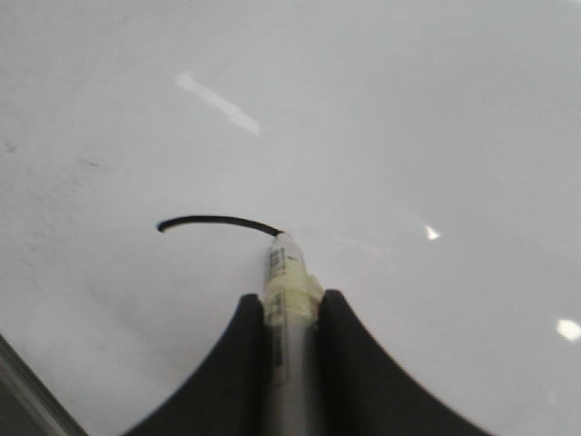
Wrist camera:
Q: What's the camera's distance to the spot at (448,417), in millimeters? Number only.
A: 65
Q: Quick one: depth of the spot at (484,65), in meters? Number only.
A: 0.198
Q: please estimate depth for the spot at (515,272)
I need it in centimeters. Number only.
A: 18.2
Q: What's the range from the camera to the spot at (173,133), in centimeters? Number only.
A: 22.2
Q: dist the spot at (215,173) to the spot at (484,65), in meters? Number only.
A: 0.131
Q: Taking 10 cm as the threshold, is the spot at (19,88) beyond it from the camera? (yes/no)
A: yes
